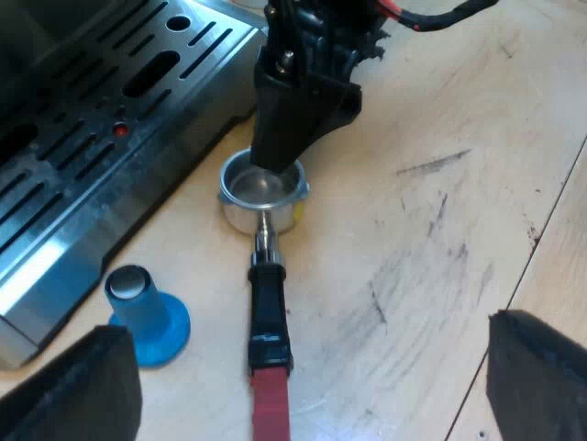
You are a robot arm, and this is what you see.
> From where this photo was taken, how far away is the spot at pixel x=426, y=312?
0.374 m.
> What is the distance between the metal holder at x=264, y=188 and the espresso machine at x=92, y=138, measured point to point?
0.123 m.
> is the camera less than 0.9 m away from the espresso machine at x=92, y=138
Return a boolean.
True
> I'm wondering how far the spot at pixel x=195, y=222 is from the table at x=440, y=230.
0.181 m.
> What's the camera's distance to the table at x=440, y=230?
0.411 m.
> How far is the spot at pixel x=227, y=97 away from the spot at pixel x=426, y=312?
0.215 m.
> how far apart the spot at pixel x=497, y=39 and the spot at pixel x=352, y=133
0.189 m.
